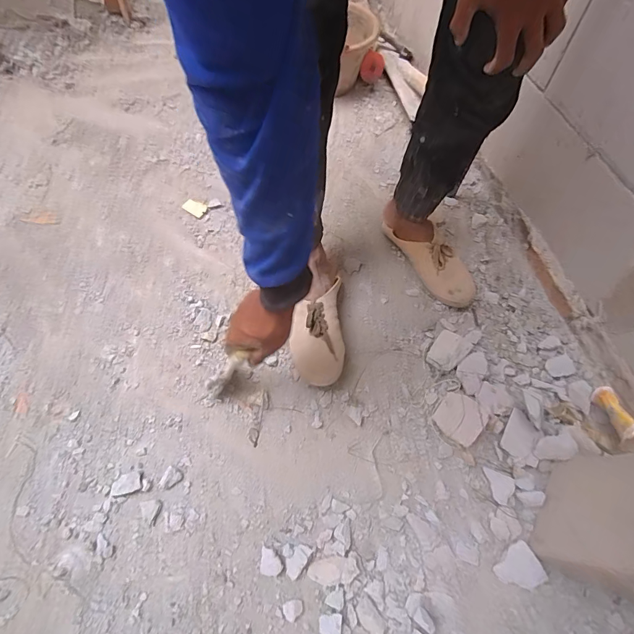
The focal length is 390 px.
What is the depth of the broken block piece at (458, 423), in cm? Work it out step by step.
Edges: (438, 404), (481, 433)
Physical size ≈ 8.7 cm
Apparent size = sqrt((481 - 438)^2 + (433 - 404)^2) = 52 px
Depth = focal length * physical size / apparent size = 390 * 8.7 / 52 = 65.2 cm
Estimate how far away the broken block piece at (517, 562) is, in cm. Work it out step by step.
Edges: (509, 545), (539, 586)
Physical size ≈ 7.3 cm
Apparent size = sqrt((539 - 509)^2 + (586 - 545)^2) = 51 px
Depth = focal length * physical size / apparent size = 390 * 7.3 / 51 = 55.8 cm
